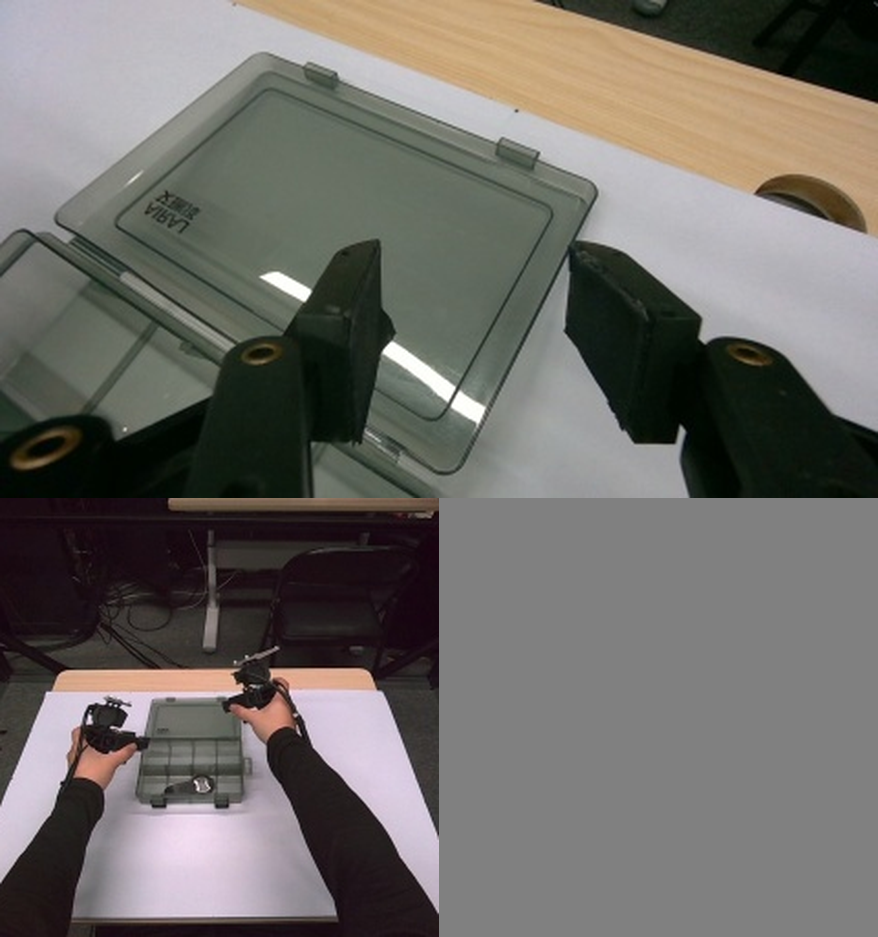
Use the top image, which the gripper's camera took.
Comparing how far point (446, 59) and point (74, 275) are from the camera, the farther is point (446, 59).
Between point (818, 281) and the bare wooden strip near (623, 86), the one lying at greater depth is the bare wooden strip near (623, 86).
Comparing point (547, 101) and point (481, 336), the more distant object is point (547, 101).
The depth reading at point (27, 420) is 19 cm.
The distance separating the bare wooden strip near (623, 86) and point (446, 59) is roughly 11 cm.
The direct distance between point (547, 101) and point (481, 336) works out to 15 cm.
